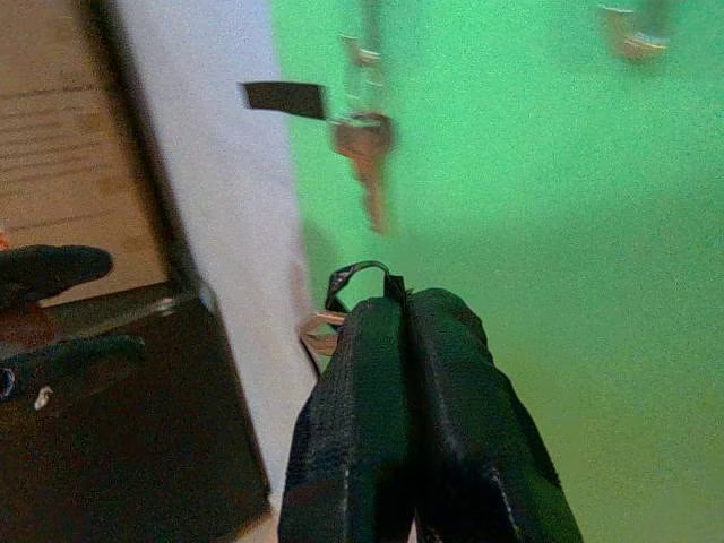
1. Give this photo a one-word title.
Key
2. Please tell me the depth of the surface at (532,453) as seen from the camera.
6.0 cm
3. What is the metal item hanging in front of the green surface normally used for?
It is normally used for opening and closing locks.
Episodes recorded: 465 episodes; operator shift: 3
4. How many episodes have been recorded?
465 episodes have been recorded.
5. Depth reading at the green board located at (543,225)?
13.7 cm
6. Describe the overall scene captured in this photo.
A dark, textured two-fingered gripper reaches up from the bottom of a blurry, grainy view with a bright green surface on the right. A key hangs in front of the green surface beside a small black strip. On the left are a pale strip, a brown cardboard-like surface and some dark objects.
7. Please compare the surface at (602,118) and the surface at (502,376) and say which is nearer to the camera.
the surface at (502,376)
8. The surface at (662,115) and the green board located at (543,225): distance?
4.4 cm
